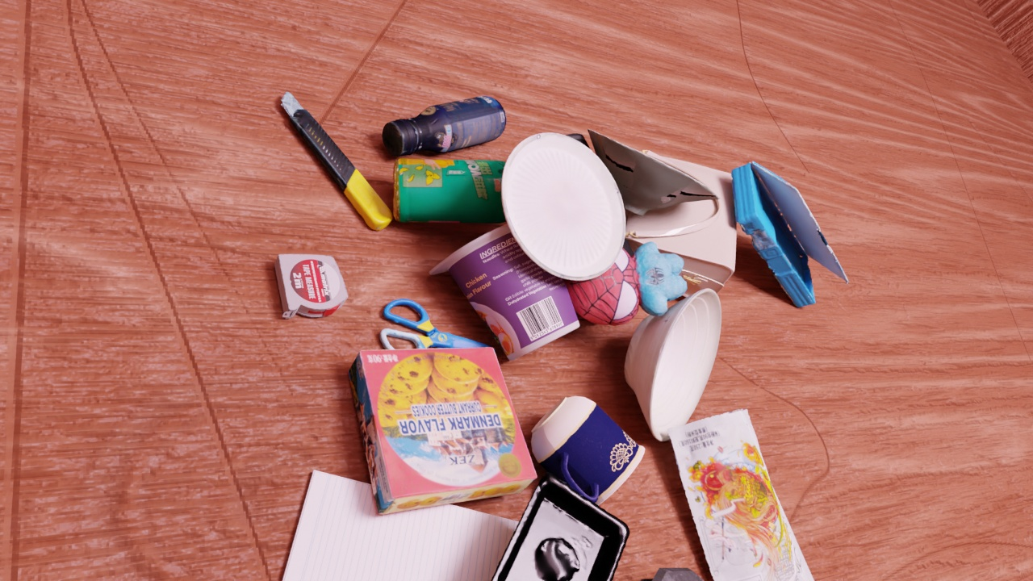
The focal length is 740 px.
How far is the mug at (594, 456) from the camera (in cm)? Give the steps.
Opposite edges: (546, 413), (623, 484)
Real span ≈ 10.0 cm
Span in the image = √((623 − 546)² + (484 − 413)²) = 105 px
Distance from the camera = focal length × real span ÷ span in the image = 740 × 10.0 ÷ 105 = 70.5 cm
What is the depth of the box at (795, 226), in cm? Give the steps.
Opposite edges: (732, 174), (815, 298)
Real span ≈ 20.2 cm
Span in the image = √((815 − 732)² + (298 − 174)²) = 149 px
Distance from the camera = focal length × real span ÷ span in the image = 740 × 20.2 ÷ 149 = 100.3 cm
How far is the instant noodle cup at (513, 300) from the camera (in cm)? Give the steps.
Opposite edges: (466, 244), (555, 340)
Real span ≈ 13.7 cm
Span in the image = √((555 − 466)² + (340 − 244)²) = 131 px
Distance from the camera = focal length × real span ÷ span in the image = 740 × 13.7 ÷ 131 = 77.4 cm
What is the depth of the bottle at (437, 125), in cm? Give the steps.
Opposite edges: (383, 140), (505, 115)
Real span ≈ 14.8 cm
Span in the image = √((505 − 383)² + (140 − 115)²) = 125 px
Distance from the camera = focal length × real span ÷ span in the image = 740 × 14.8 ÷ 125 = 87.6 cm
